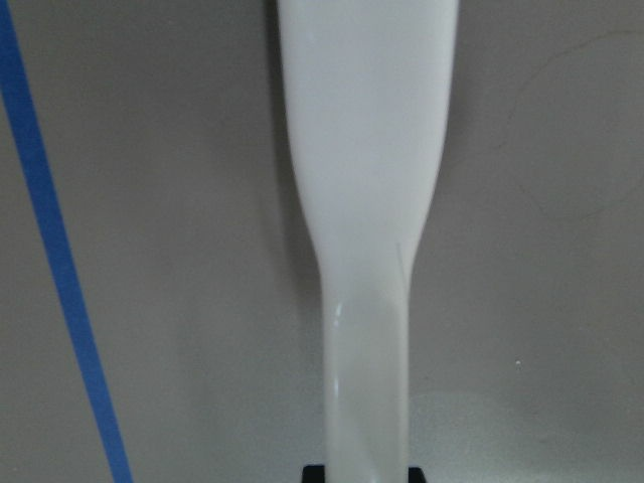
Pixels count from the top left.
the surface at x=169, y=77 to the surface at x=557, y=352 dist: 0.20 m
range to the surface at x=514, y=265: 0.20 m
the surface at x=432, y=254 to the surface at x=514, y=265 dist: 0.04 m
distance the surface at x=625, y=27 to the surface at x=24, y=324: 0.26 m
